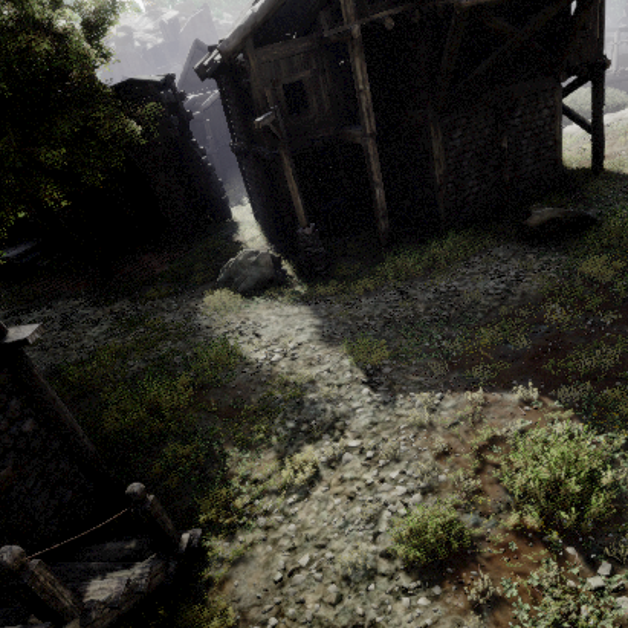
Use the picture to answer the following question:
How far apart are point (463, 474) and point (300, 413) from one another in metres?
4.02

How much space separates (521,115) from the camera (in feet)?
56.8

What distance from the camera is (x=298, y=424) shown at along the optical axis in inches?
412

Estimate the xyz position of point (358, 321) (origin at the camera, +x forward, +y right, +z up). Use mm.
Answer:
(13707, 1274, -276)

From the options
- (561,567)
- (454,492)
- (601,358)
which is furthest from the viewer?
(601,358)

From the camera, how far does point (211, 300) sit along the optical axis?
53.5 feet

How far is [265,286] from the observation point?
55.5 ft

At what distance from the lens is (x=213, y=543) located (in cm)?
820

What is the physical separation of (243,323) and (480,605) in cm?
1032

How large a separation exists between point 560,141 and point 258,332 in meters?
13.2

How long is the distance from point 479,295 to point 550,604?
29.2ft

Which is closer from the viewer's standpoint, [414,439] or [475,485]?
[475,485]

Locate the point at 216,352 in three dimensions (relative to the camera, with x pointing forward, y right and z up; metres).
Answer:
(12.86, -2.47, -1.06)

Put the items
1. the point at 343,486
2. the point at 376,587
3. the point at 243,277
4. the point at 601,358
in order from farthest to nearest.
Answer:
the point at 243,277
the point at 601,358
the point at 343,486
the point at 376,587

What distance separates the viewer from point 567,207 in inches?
659

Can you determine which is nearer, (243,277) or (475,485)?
(475,485)

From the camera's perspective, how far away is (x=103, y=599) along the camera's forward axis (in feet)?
19.3

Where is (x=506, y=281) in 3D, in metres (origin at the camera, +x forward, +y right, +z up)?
(13.66, 5.50, 0.87)

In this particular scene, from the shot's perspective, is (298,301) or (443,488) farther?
(298,301)

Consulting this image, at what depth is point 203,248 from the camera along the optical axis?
2252cm

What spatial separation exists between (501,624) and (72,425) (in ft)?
25.8

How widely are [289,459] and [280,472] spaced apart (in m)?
0.32

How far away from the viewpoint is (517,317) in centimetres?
1229
